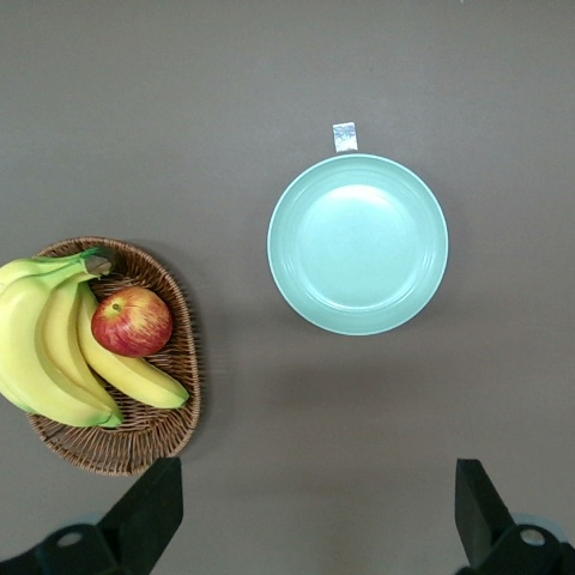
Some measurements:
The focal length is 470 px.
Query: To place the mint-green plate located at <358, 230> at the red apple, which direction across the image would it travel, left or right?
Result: left
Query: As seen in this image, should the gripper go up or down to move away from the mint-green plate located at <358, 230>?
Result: down
